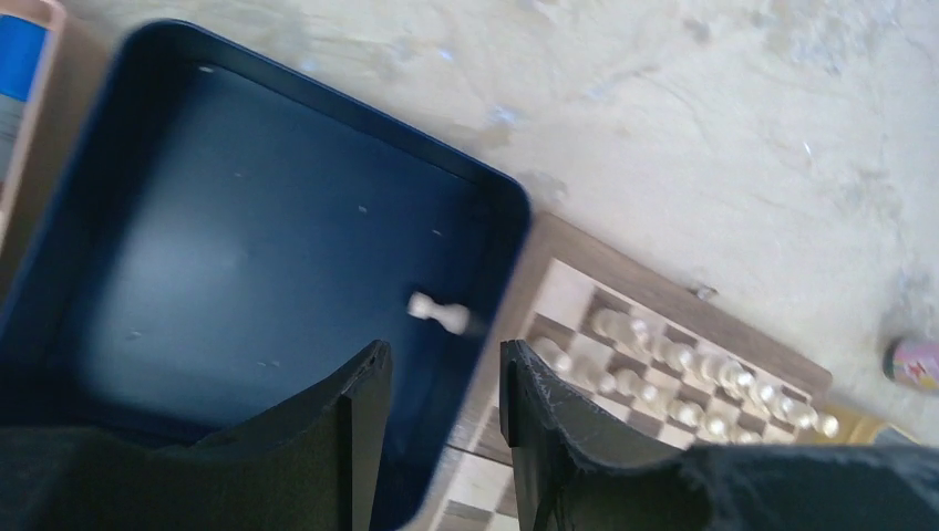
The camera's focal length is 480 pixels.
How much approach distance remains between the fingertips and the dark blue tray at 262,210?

10.7 centimeters

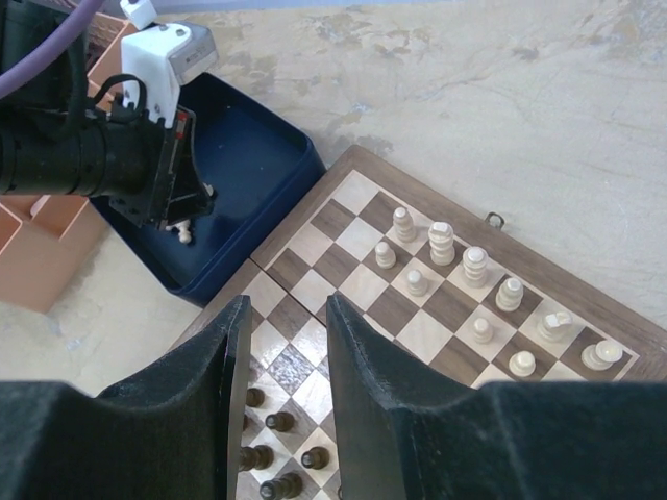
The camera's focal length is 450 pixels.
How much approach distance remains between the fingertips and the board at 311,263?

15.7 centimeters

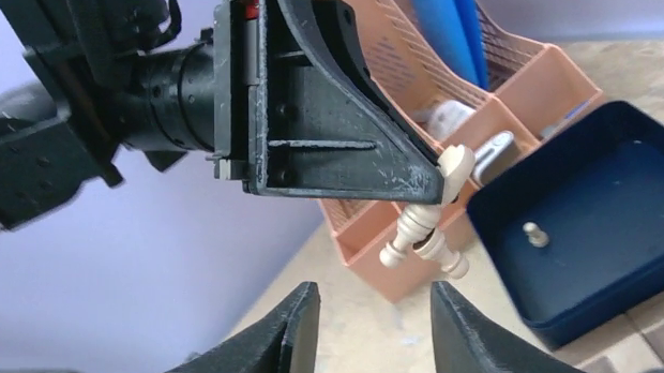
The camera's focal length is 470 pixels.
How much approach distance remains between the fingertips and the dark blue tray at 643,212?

20.1 centimeters

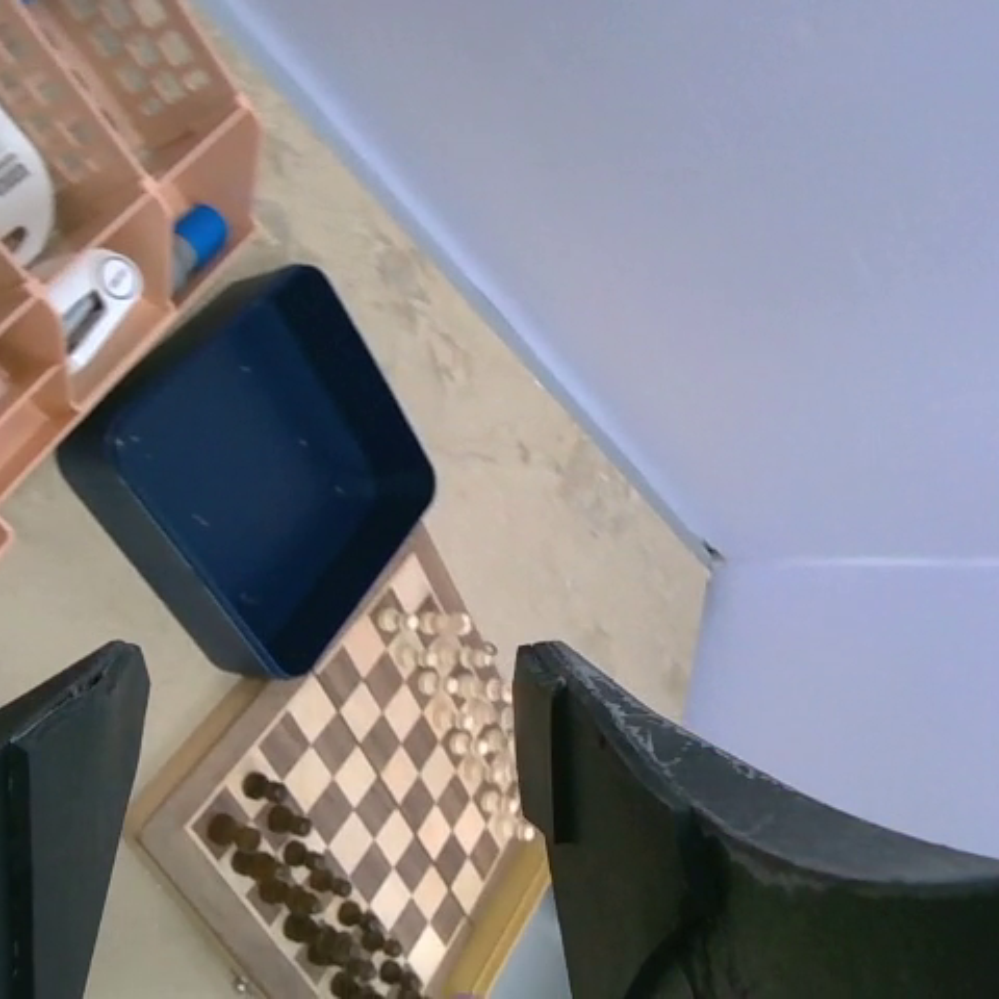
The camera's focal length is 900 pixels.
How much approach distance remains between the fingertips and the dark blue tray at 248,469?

31.2 centimeters

